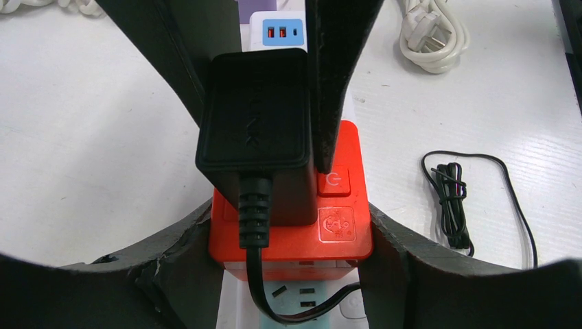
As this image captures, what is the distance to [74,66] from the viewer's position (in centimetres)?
26.8

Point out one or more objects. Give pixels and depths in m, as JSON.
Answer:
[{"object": "square power button", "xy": [334, 181], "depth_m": 0.117}, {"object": "plug", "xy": [257, 116], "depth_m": 0.076}]

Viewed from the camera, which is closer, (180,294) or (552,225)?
(180,294)

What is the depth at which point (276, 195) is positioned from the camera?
0.087 metres

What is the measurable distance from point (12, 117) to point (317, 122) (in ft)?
0.921

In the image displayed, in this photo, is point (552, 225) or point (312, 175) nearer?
point (312, 175)

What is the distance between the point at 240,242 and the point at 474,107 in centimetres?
25.8

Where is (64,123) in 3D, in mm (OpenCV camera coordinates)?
(-184, -35, 235)

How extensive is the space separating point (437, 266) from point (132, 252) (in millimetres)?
76

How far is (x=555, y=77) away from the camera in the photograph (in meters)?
0.279

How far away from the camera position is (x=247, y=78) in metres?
0.080

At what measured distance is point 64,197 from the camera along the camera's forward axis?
0.669ft

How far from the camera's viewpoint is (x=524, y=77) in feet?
0.913

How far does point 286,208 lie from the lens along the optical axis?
96 mm

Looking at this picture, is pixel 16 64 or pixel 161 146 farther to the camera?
pixel 16 64

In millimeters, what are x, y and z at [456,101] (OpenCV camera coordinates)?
(142, -58, 260)

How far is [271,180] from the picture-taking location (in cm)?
7.9

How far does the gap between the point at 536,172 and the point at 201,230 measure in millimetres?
252
